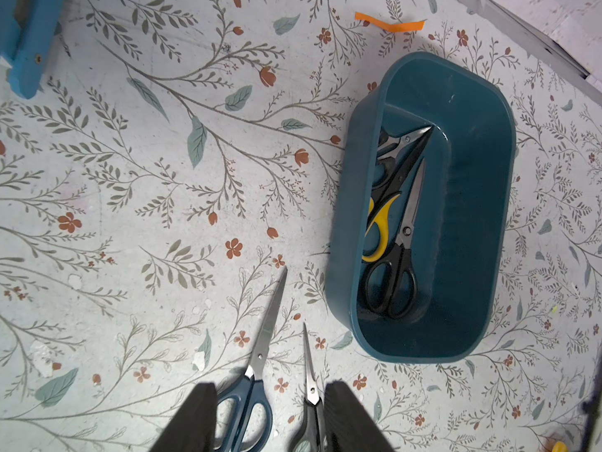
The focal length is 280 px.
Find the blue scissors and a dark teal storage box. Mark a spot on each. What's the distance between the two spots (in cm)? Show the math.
Blue scissors: pixel (245, 390), depth ≈ 24.3 cm
Dark teal storage box: pixel (428, 91), depth ≈ 27.0 cm
Gap in the image plane ≈ 31.0 cm
Depth gap = 27.0 - 24.3 = 2.7 cm
Total distance = √(gap in the image plane² + depth gap²) = √(31.0² + 2.7²) = 31.1 cm
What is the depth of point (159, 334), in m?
0.226
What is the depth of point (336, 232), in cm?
26.1
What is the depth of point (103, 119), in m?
0.206
